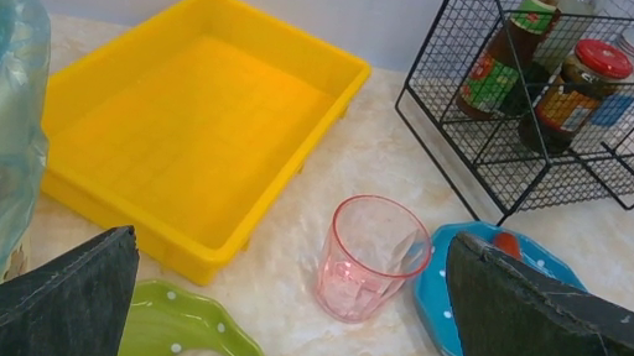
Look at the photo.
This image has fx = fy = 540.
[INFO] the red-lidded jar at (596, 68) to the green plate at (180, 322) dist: 19.9 inches
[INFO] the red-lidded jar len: 5.7 inches
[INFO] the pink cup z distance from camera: 18.8 inches
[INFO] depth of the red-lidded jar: 22.8 inches
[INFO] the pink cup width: 4.3 inches
